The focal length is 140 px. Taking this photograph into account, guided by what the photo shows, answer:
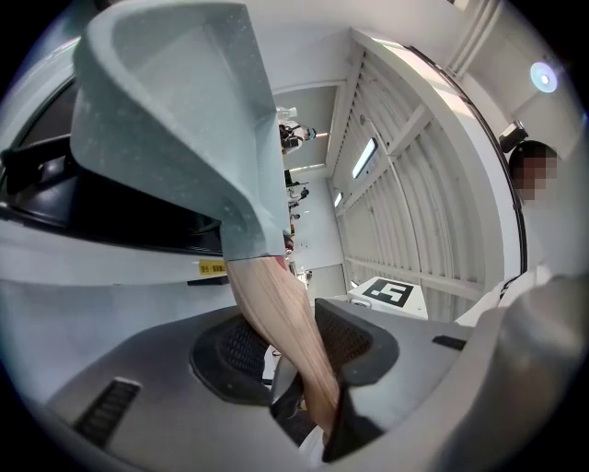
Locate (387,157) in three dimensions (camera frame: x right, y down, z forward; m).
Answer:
(1.448, -1.166, 1.730)

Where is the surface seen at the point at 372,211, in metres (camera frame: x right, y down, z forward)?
(1.963, -0.543, 3.163)

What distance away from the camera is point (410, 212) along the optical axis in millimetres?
1800

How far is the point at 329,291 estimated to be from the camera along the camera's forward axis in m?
4.852

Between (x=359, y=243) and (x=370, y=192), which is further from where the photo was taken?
(x=359, y=243)

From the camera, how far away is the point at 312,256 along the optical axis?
4892 mm

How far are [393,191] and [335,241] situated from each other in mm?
2835

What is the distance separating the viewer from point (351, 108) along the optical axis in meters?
2.660

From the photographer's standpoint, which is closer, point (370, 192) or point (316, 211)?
point (370, 192)

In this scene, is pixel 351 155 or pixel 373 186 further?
pixel 351 155

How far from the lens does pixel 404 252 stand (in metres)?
2.118

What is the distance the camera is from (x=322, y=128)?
356.4cm

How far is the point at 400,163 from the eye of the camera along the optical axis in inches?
69.22

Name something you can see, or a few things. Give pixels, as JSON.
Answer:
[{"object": "handle", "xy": [282, 322]}, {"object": "pan", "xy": [175, 120]}]

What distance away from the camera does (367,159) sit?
2.201 metres

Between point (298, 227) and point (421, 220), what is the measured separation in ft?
12.229

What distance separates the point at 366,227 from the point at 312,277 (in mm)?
2607

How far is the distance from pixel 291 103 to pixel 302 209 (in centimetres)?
322.5
